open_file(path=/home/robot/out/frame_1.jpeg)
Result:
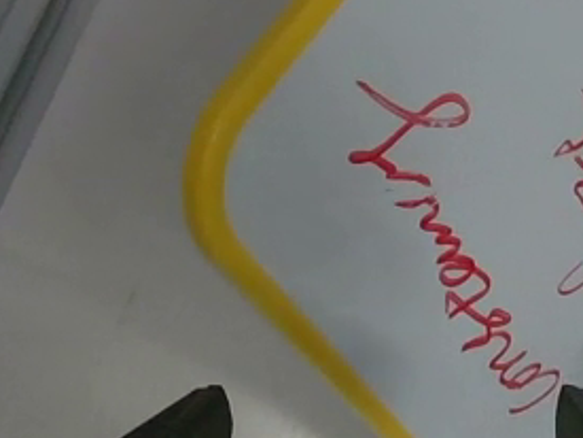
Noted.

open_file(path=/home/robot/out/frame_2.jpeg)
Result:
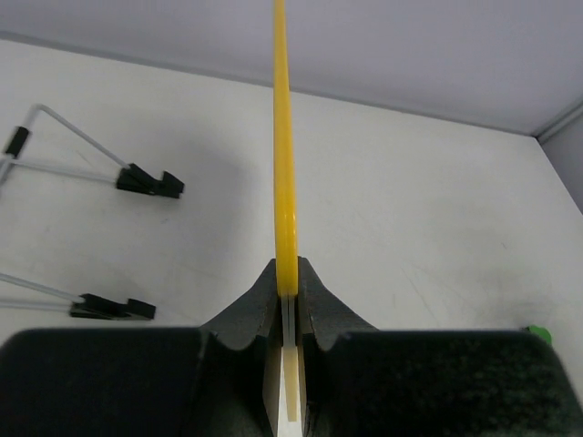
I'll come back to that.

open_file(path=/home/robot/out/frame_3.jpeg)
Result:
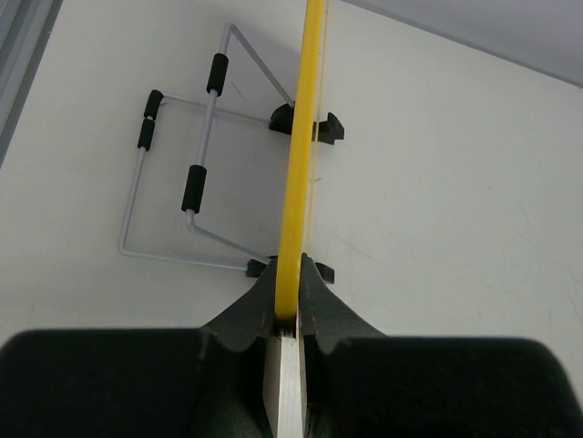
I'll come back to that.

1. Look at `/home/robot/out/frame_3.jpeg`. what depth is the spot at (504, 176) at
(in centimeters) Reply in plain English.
The depth is 42.2 centimeters.
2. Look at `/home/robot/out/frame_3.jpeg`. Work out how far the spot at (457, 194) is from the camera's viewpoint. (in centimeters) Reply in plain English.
Depth: 39.4 centimeters.
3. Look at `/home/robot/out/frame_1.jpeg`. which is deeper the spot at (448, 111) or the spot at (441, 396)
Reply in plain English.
I think the spot at (441, 396).
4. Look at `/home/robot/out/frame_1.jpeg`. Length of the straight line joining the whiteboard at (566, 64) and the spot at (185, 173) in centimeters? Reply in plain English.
They're about 11.7 centimeters apart.
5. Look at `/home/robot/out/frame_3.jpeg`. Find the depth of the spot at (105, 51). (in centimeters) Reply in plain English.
Depth: 32.7 centimeters.
